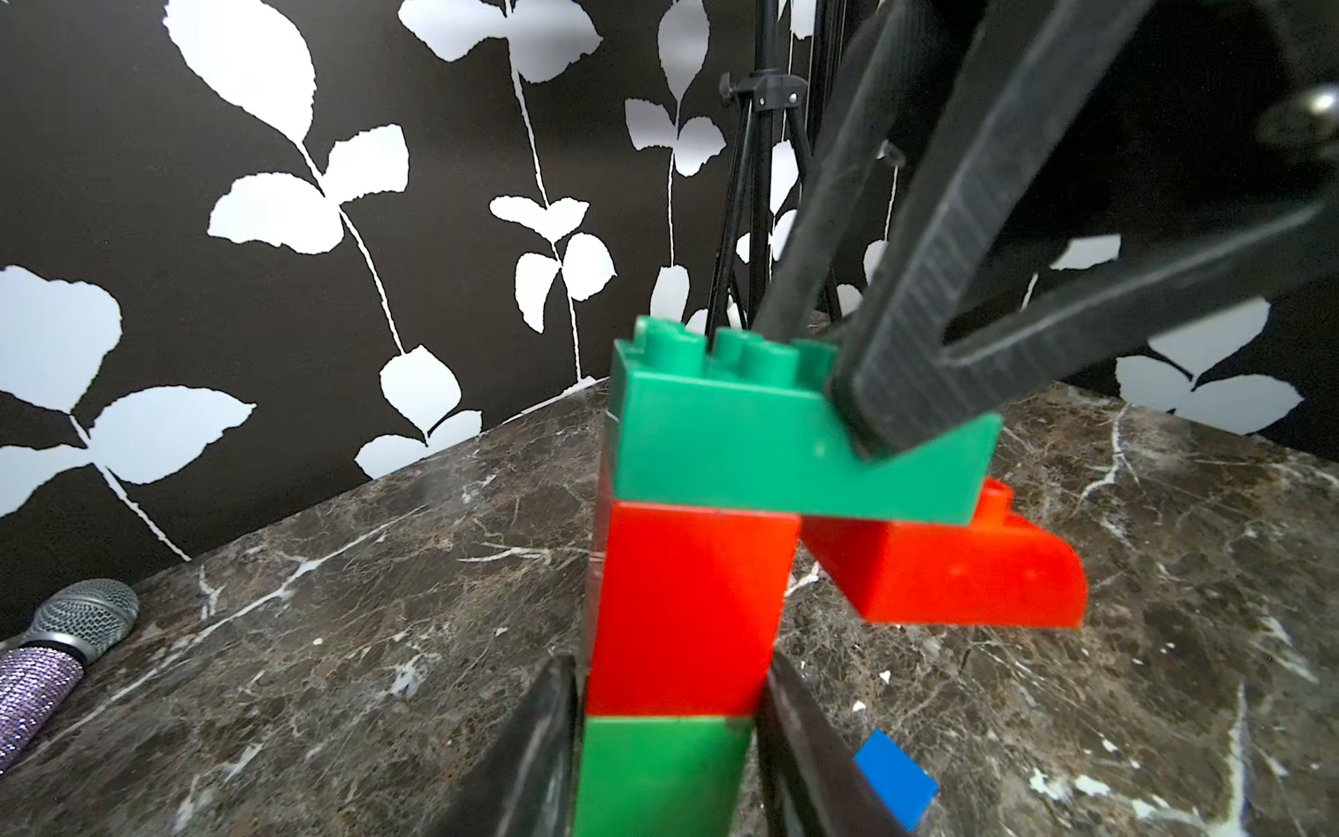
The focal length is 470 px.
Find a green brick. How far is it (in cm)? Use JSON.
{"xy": [657, 782], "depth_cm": 8.3}
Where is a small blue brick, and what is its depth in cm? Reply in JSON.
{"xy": [899, 780], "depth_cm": 22.5}
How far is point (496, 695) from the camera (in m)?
0.304
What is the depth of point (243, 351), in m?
0.423
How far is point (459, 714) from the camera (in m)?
0.295
